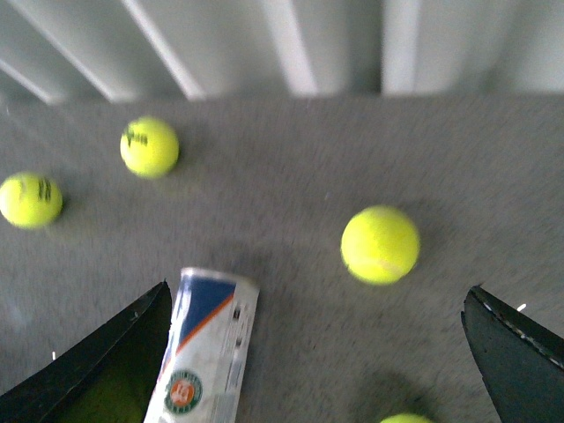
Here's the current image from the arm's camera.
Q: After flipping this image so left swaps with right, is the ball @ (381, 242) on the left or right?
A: Left.
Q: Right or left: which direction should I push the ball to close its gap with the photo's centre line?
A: Left.
